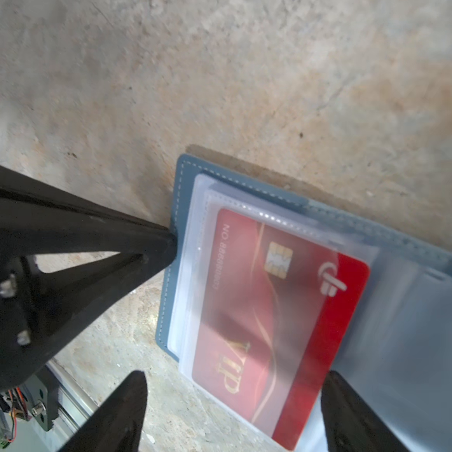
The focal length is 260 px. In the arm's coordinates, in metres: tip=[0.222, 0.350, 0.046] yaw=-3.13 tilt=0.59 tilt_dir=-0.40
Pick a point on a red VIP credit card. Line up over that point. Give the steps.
Red VIP credit card: at (268, 304)
Where the gripper would land: (251, 354)
Gap right in the image ~ 0.007 m
Gap up in the image ~ 0.023 m
Image right, in the arm's axes = (cos(yaw), sin(yaw)) = (cos(-3.13), sin(-3.13)) = (-1.000, -0.012)
Image up, in the arm's axes = (-sin(yaw), cos(yaw)) = (0.012, -1.000)
Move = gap right * image right + gap up * image up = 0.007 * (-1.000, -0.012) + 0.023 * (0.012, -1.000) = (-0.007, -0.023) m
New position = tip + move = (0.222, 0.350) + (-0.007, -0.023) = (0.215, 0.327) m
Length of the move = sqrt((-0.007)**2 + (-0.023)**2) = 0.024 m
Already lined up (within 0.02 m)? 0.024 >= 0.02, so no
